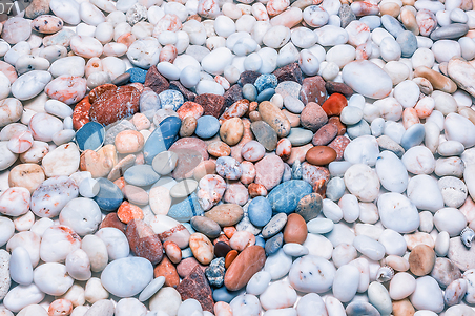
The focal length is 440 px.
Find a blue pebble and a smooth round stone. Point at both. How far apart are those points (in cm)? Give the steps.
Blue pebble: pixel (162, 138), depth ≈ 30.6 cm
Smooth round stone: pixel (127, 276), depth ≈ 25.7 cm
Offset across the image ≈ 8.6 cm
Depth offset = 30.6 − 25.7 = 4.9 cm
Distance = √(offset across the image² + depth offset²) = √(8.6² + 4.9²) = 9.9 cm
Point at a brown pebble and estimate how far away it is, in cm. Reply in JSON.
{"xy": [244, 268], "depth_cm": 25.9}
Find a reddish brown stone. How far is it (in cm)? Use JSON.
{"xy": [116, 105], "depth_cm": 32.0}
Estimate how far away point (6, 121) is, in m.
0.32
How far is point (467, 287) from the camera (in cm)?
26.2
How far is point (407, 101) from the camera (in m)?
0.33
